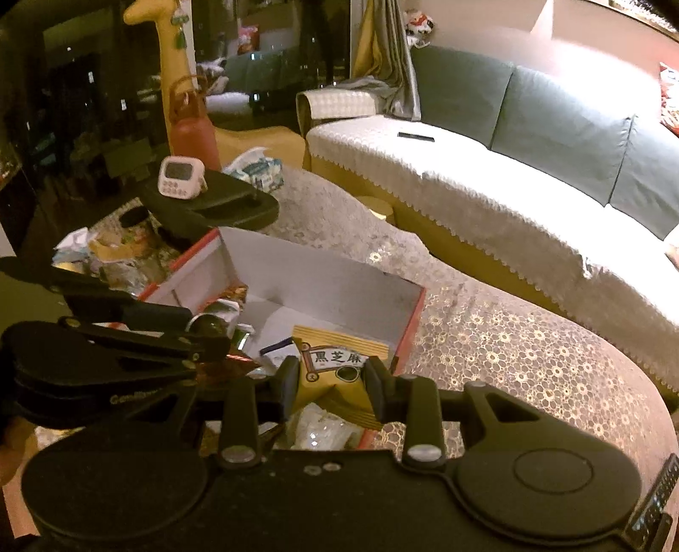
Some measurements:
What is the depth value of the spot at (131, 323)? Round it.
approx. 18 cm
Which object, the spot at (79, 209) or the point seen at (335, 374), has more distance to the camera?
the spot at (79, 209)
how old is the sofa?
Can't tell the sofa's age from a photo.
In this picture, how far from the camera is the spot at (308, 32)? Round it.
approx. 161 cm
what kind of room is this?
A living room
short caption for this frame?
Gripper holding a snack packet over a box
